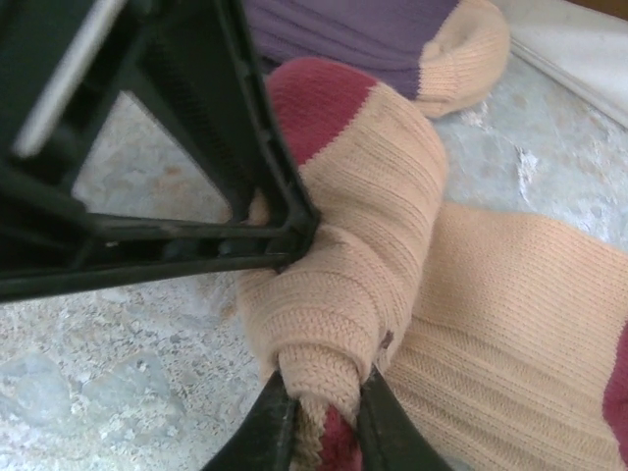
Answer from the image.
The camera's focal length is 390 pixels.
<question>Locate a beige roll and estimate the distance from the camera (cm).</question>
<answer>[343, 285], 8.5 centimetres</answer>
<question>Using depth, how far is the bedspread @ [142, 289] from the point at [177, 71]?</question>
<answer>The camera can't see the bedspread from here.</answer>
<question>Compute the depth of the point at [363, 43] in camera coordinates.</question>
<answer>15.8 centimetres.</answer>
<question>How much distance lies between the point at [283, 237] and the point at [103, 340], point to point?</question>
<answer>6.8 centimetres.</answer>
